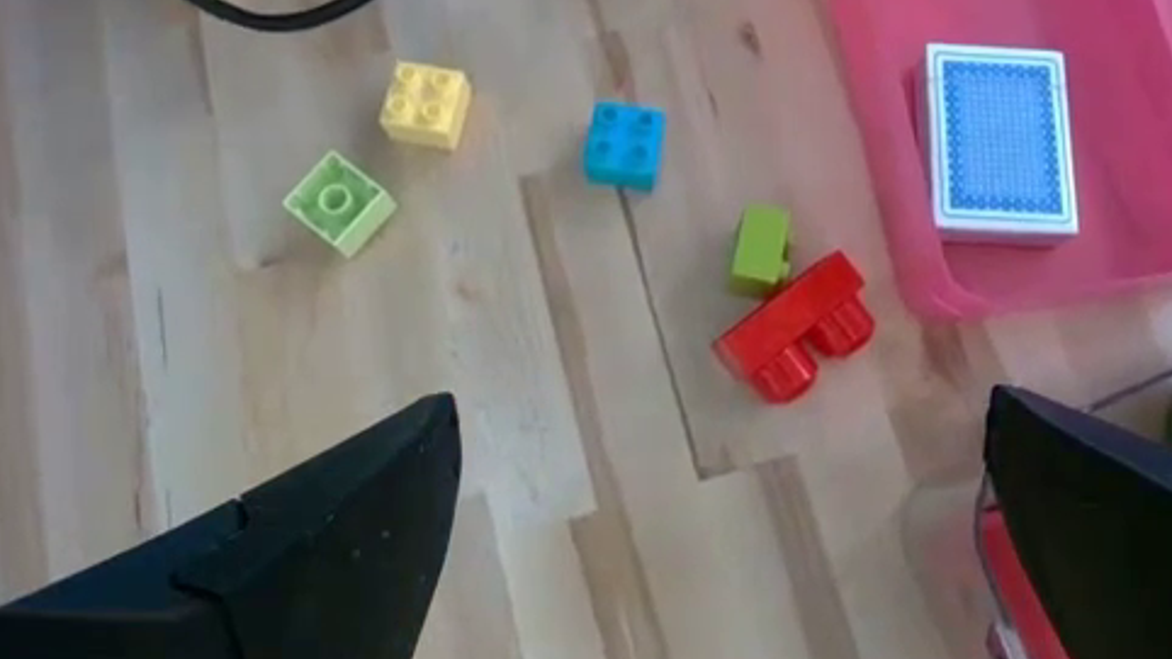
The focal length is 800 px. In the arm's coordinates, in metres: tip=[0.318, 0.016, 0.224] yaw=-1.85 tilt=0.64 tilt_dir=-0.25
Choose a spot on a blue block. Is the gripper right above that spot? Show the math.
Blue block: at (621, 144)
Where the gripper would land: (707, 497)
Gap right in the image ≈ -0.037 m
Gap up in the image ≈ 0.151 m
Image right, in the arm's axes = (cos(yaw), sin(yaw)) = (cos(-1.85), sin(-1.85)) = (-0.276, -0.961)
Image up, in the arm's axes = (-sin(yaw), cos(yaw)) = (0.961, -0.276)
Move = gap right * image right + gap up * image up = -0.037 * (-0.276, -0.961) + 0.151 * (0.961, -0.276) = (0.155, -0.006) m
Target = tip + move = (0.318, 0.016) + (0.155, -0.006) = (0.473, 0.010) m
Length of the move = sqrt(0.155^2 + (-0.006)^2) = 0.155 m
Lined up (within 0.02 m)? 0.155 >= 0.02, so no
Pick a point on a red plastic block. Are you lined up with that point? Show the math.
Red plastic block: at (793, 327)
Where the gripper would land: (707, 497)
Gap right in the image ≈ 0.035 m
Gap up in the image ≈ 0.066 m
Image right, in the arm's axes = (cos(yaw), sin(yaw)) = (cos(-1.85), sin(-1.85)) = (-0.276, -0.961)
Image up, in the arm's axes = (-sin(yaw), cos(yaw)) = (0.961, -0.276)
Move = gap right * image right + gap up * image up = 0.035 * (-0.276, -0.961) + 0.066 * (0.961, -0.276) = (0.054, -0.052) m
Target = tip + move = (0.318, 0.016) + (0.054, -0.052) = (0.372, -0.036) m
Length of the move = sqrt(0.054^2 + (-0.052)^2) = 0.075 m
Lined up (within 0.02 m)? 0.075 >= 0.02, so no
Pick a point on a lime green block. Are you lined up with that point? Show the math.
Lime green block: at (341, 203)
Where the gripper would land: (707, 497)
Gap right in the image ≈ -0.159 m
Gap up in the image ≈ 0.124 m
Image right, in the arm's axes = (cos(yaw), sin(yaw)) = (cos(-1.85), sin(-1.85)) = (-0.276, -0.961)
Image up, in the arm's axes = (-sin(yaw), cos(yaw)) = (0.961, -0.276)
Move = gap right * image right + gap up * image up = -0.159 * (-0.276, -0.961) + 0.124 * (0.961, -0.276) = (0.163, 0.119) m
Target = tip + move = (0.318, 0.016) + (0.163, 0.119) = (0.481, 0.135) m
Length of the move = sqrt(0.163^2 + 0.119^2) = 0.202 m
Lined up (within 0.02 m)? 0.202 >= 0.02, so no
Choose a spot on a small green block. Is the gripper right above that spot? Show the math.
Small green block: at (762, 246)
Where the gripper would land: (707, 497)
Gap right in the image ≈ 0.023 m
Gap up in the image ≈ 0.100 m
Image right, in the arm's axes = (cos(yaw), sin(yaw)) = (cos(-1.85), sin(-1.85)) = (-0.276, -0.961)
Image up, in the arm's axes = (-sin(yaw), cos(yaw)) = (0.961, -0.276)
Move = gap right * image right + gap up * image up = 0.023 * (-0.276, -0.961) + 0.100 * (0.961, -0.276) = (0.090, -0.050) m
Target = tip + move = (0.318, 0.016) + (0.090, -0.050) = (0.408, -0.034) m
Length of the move = sqrt(0.090^2 + (-0.050)^2) = 0.103 m
Lined up (within 0.02 m)? 0.103 >= 0.02, so no
